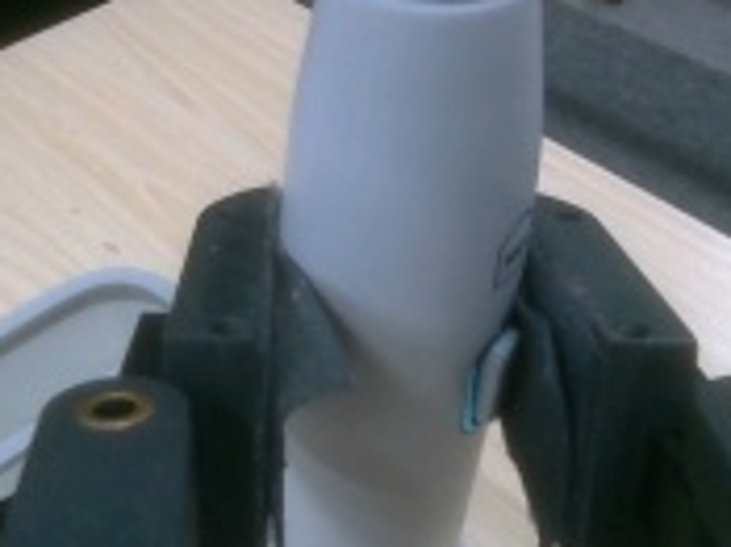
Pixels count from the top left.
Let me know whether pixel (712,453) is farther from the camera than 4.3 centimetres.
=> yes
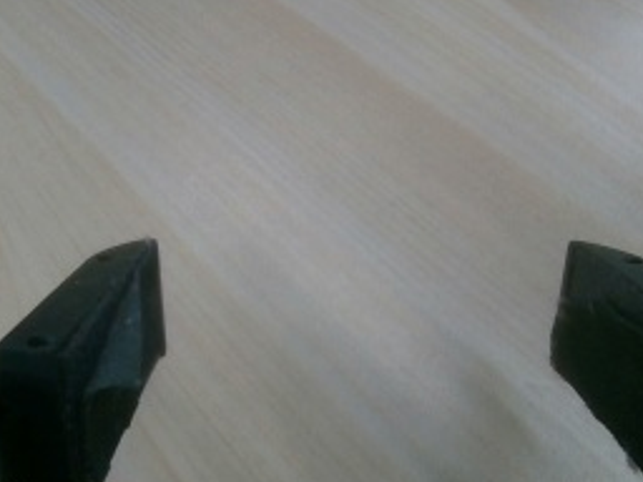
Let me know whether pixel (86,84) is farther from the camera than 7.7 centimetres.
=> yes
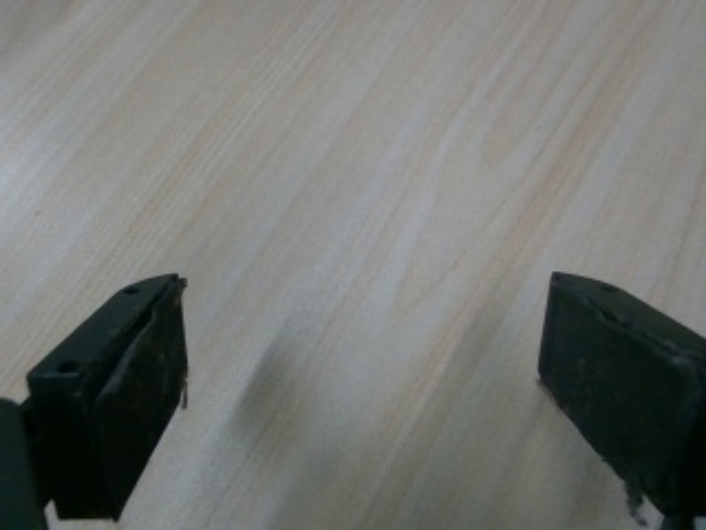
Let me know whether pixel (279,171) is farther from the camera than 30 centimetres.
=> no
